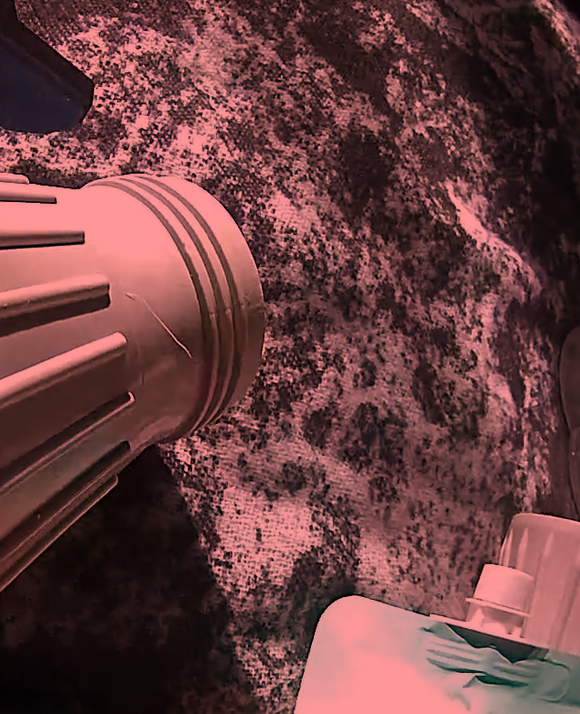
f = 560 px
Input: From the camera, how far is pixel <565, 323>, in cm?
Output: 20.4
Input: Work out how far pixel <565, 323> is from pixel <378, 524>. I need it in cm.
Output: 10.5
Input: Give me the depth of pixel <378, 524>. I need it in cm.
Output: 14.5
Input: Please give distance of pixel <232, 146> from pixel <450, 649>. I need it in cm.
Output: 11.7
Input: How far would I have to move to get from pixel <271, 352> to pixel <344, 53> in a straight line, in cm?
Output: 9.3
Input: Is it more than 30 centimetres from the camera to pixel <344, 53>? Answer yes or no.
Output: no
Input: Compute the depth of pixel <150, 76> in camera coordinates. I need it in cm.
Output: 13.3
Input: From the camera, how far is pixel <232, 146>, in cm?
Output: 14.2
